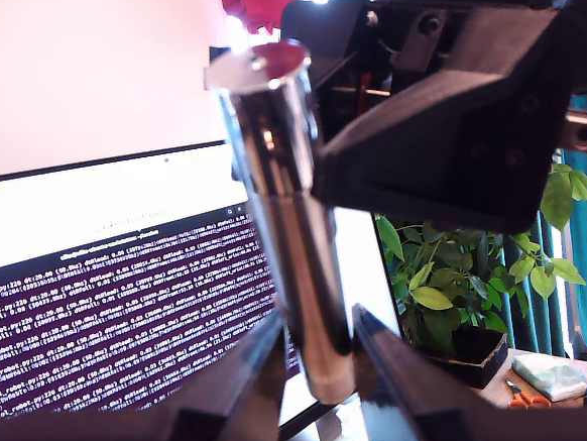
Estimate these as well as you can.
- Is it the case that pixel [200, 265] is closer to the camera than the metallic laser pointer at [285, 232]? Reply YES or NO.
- NO.
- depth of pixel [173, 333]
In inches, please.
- Approximately 17.1 in.
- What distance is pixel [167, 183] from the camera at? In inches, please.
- Approximately 17.5 in.
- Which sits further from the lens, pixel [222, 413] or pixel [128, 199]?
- Pixel [128, 199].
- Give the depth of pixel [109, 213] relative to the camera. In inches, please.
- Approximately 16.2 in.
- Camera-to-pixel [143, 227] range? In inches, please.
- Approximately 16.8 in.
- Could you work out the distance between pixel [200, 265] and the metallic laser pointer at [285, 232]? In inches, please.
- Approximately 14.9 in.
